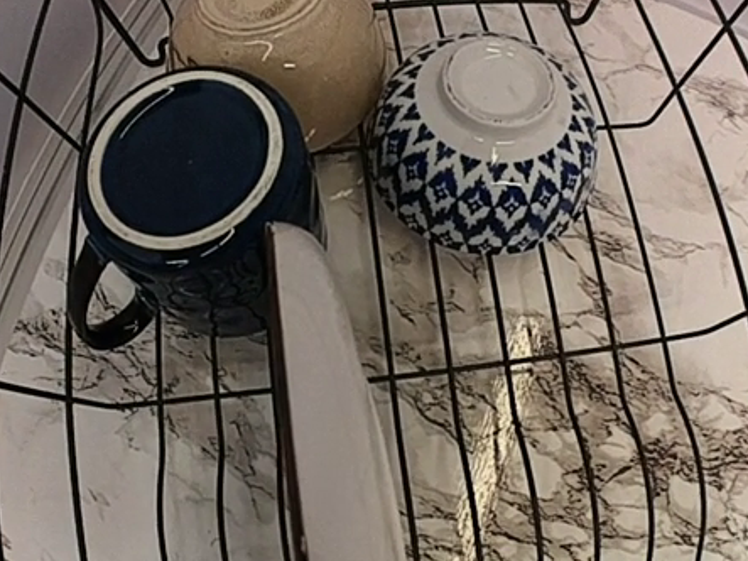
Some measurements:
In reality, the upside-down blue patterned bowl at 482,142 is 4 inches wide.
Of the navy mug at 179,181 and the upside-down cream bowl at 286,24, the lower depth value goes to the navy mug.
